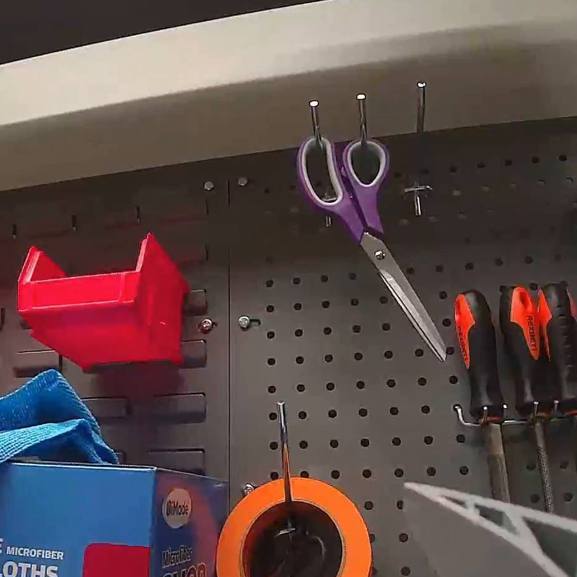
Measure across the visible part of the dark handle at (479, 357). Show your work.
Physical size ≈ 10.7 cm
Edge pixels: (467, 291), (492, 421)
Size in the image = √((492 − 467)² + (421 − 291)²) = 132 px
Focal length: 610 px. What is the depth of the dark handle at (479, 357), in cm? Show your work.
Distance = focal length × physical size / size in the image = 610 × 10.7 / 132 = 49.4 cm
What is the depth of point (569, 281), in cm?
49.7
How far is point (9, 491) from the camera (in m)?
0.346
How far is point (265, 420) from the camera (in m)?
0.527
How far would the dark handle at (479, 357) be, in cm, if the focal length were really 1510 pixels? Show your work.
Distance = focal length × physical size / size in the image = 1510 × 10.7 / 132 = 122.4 cm
